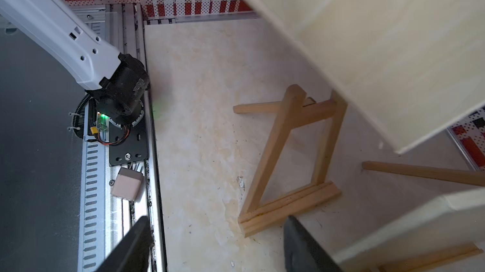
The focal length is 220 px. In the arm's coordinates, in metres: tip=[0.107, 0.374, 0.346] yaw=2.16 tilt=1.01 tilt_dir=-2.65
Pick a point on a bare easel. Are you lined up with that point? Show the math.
Bare easel: pixel (298, 111)
Going straight down, the gripper lands at: (185, 242)
Error right in the image: about 0.112 m
Error up in the image: about 0.120 m
Image right, in the arm's axes = (cos(yaw), sin(yaw)) = (cos(2.16), sin(2.16)) = (-0.556, 0.831)
Image up, in the arm's axes = (-sin(yaw), cos(yaw)) = (-0.831, -0.556)
Move = error right * image right + error up * image up = 0.112 * (-0.556, 0.831) + 0.120 * (-0.831, -0.556) = (-0.162, 0.026) m
Goal = tip + move = (0.107, 0.374) + (-0.162, 0.026) = (-0.055, 0.400) m
Distance to move = sqrt((-0.162)^2 + 0.026^2) = 0.164 m
Lined up (within 0.02 m)? 0.164 >= 0.02, so no
